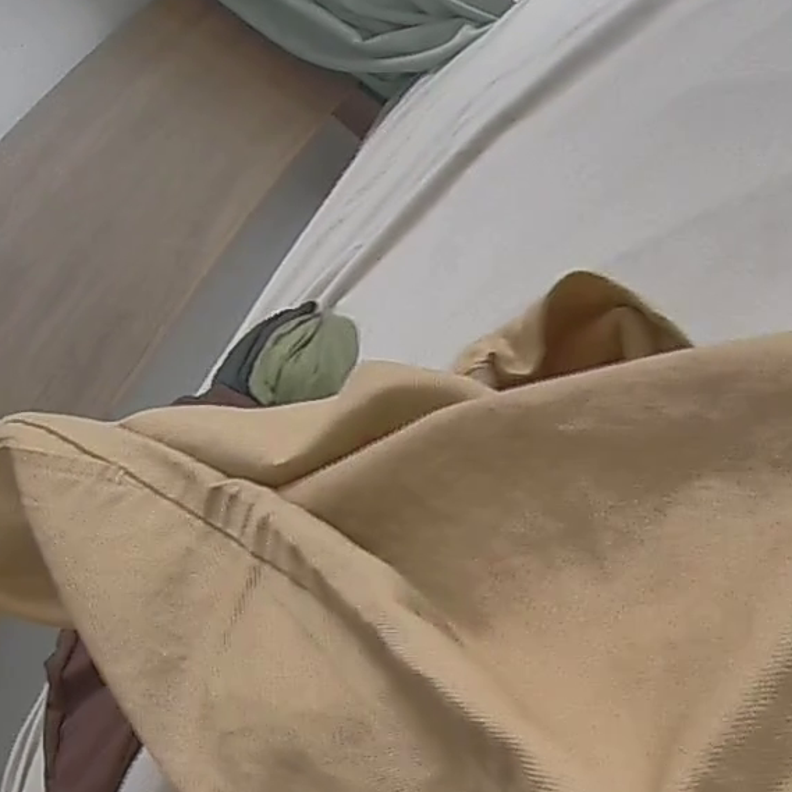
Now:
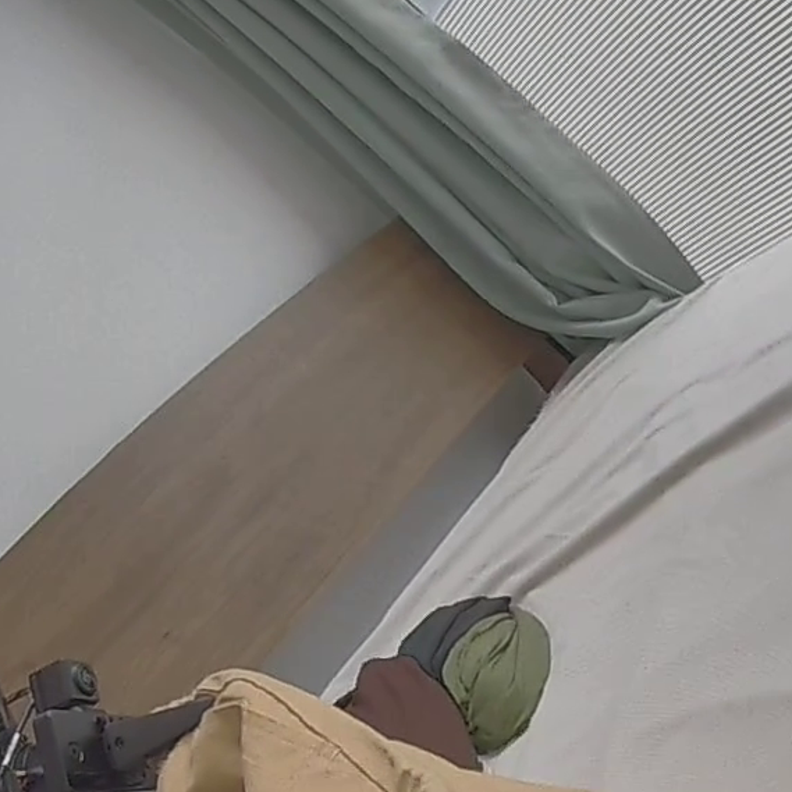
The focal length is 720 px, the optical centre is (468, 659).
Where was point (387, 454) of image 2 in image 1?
[194, 218]
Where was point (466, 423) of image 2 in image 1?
[276, 178]
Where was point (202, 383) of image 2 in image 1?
out of view
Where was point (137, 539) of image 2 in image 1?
out of view
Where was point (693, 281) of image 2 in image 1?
[506, 3]
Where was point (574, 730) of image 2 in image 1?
hidden
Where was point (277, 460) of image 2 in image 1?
[74, 239]
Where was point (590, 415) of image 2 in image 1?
[403, 140]
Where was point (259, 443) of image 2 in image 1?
[52, 225]
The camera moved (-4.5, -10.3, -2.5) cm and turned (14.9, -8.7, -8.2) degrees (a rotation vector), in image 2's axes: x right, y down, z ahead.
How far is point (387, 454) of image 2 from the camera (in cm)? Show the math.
Match in image 1: (194, 218)
Lens distortion: too large to triangulate
Depth ≈ 122.5 cm
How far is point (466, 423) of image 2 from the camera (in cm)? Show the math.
Match in image 1: (276, 178)
Lens distortion: too large to triangulate
Depth ≈ 130.6 cm
